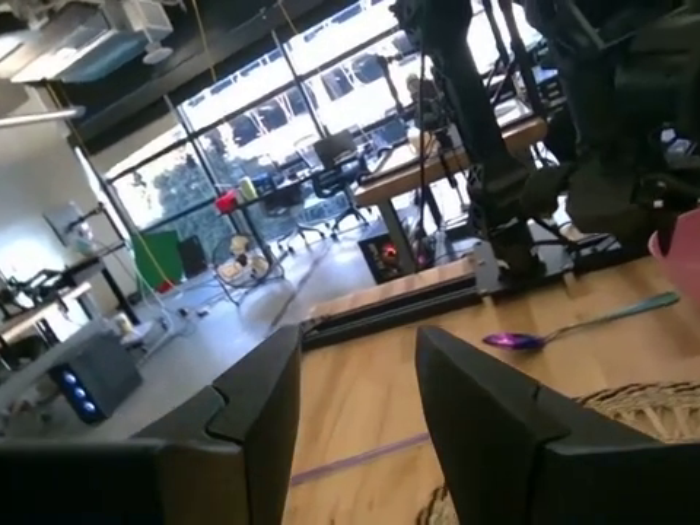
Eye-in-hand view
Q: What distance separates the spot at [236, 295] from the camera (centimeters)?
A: 487.4 cm.
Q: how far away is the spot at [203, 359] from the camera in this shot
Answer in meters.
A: 3.598 m.
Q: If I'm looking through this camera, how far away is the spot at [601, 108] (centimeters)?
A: 36.7 cm.
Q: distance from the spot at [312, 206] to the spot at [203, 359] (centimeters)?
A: 198.8 cm.
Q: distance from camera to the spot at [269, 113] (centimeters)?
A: 475.2 cm.
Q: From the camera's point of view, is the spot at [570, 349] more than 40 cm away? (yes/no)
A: Yes.
